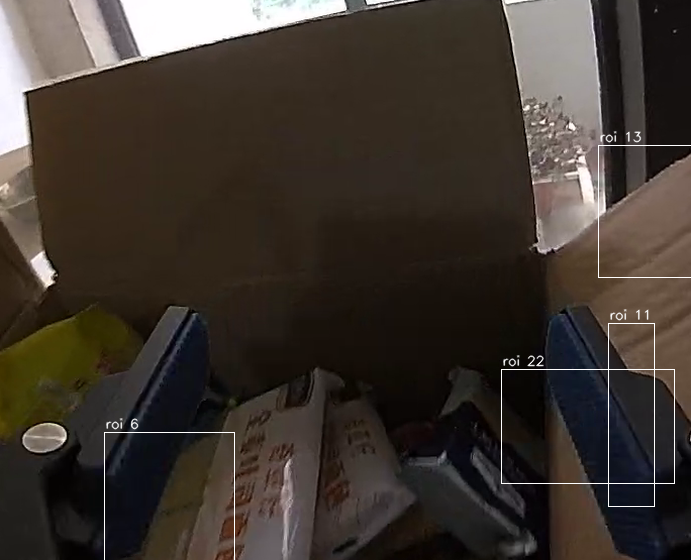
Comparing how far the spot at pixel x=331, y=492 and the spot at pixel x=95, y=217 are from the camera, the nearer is the spot at pixel x=331, y=492.
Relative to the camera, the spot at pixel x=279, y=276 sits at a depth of 11.7 inches.
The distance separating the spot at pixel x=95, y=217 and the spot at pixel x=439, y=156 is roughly 7.3 inches.
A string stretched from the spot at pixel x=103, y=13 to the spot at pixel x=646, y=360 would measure 76.5 inches.
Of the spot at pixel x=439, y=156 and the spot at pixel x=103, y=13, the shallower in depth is the spot at pixel x=439, y=156.
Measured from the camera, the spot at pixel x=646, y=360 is 6.9 inches away.
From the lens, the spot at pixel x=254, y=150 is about 11.1 inches away.
